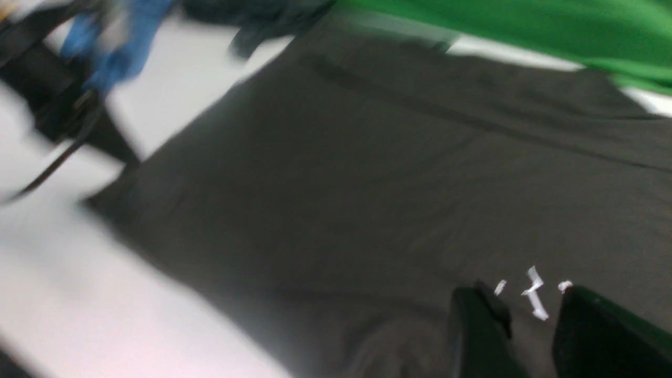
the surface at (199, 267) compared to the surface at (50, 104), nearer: surface at (50, 104)
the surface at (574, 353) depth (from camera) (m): 0.101
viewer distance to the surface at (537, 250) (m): 0.472
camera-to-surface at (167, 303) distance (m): 0.453
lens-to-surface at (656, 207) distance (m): 0.499
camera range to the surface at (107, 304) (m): 0.455
